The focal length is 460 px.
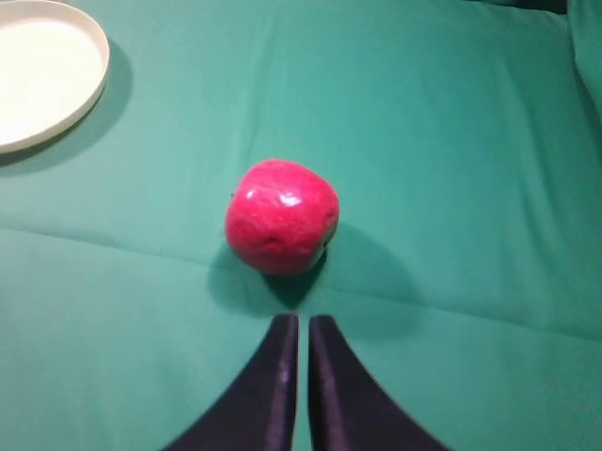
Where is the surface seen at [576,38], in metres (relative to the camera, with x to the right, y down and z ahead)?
(0.283, -0.184, 0.480)

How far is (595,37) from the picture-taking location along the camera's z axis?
0.45 m

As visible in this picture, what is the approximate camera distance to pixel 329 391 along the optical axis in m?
0.08

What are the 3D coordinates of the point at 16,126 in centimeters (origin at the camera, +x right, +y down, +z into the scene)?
(-24.8, -8.0, 41.0)

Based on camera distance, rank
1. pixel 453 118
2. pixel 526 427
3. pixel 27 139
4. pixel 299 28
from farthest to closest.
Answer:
1. pixel 299 28
2. pixel 453 118
3. pixel 27 139
4. pixel 526 427

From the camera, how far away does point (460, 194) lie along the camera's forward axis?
0.39m

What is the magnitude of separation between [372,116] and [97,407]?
0.32m

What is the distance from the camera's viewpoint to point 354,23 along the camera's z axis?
495 mm

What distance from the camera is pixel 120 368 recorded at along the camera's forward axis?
0.32 metres

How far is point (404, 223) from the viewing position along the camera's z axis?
378 mm

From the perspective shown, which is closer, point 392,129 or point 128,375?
point 128,375

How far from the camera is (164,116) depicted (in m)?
0.42

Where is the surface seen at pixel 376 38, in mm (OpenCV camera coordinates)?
(80, -187, 484)

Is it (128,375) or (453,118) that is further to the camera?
(453,118)

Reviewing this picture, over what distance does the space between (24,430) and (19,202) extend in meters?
0.18

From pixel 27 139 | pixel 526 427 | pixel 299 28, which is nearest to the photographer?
pixel 526 427

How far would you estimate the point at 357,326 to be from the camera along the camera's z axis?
1.100ft

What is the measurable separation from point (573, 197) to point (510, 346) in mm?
149

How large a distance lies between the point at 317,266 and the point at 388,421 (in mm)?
284

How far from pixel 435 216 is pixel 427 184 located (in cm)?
3.1

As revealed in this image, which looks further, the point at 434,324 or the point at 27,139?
the point at 27,139

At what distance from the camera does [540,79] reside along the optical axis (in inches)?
18.14

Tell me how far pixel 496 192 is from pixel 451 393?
173 mm
